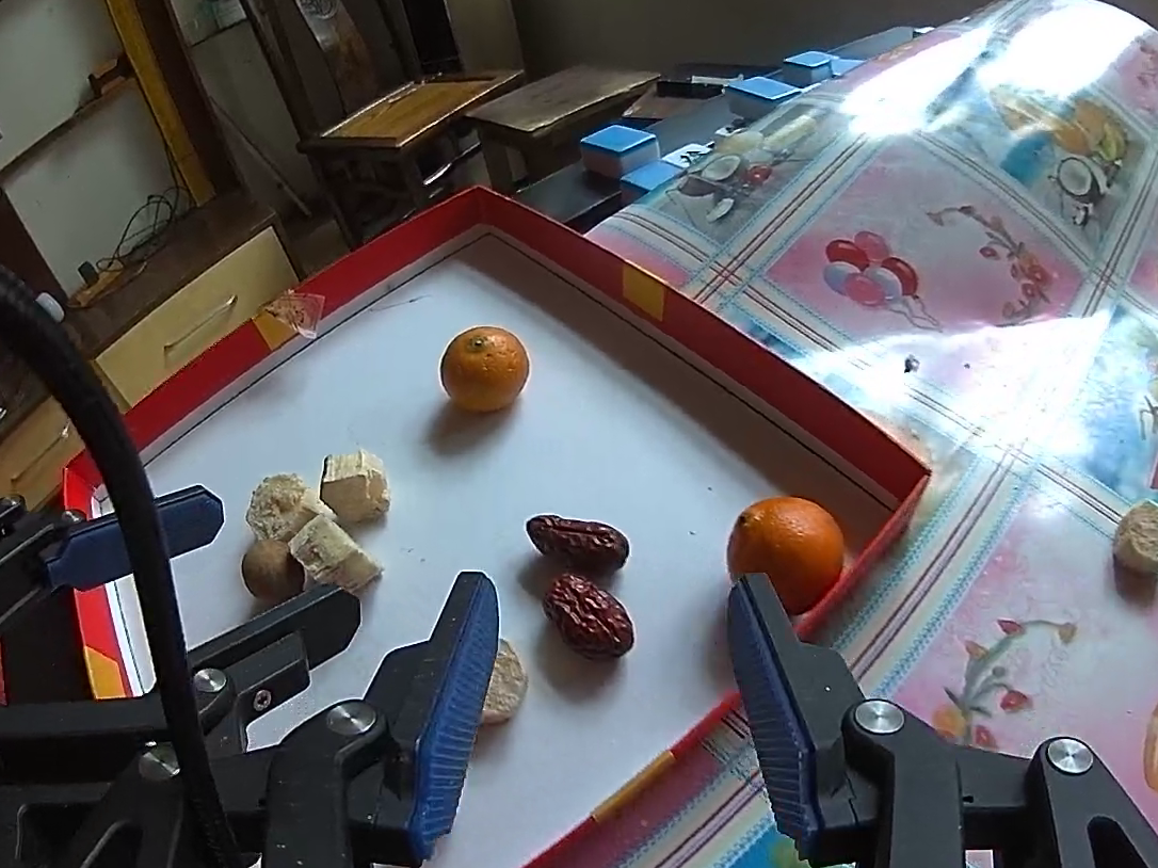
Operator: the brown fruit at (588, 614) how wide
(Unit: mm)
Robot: 19
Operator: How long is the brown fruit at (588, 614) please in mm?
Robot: 29
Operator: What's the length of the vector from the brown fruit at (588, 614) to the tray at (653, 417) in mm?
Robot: 88
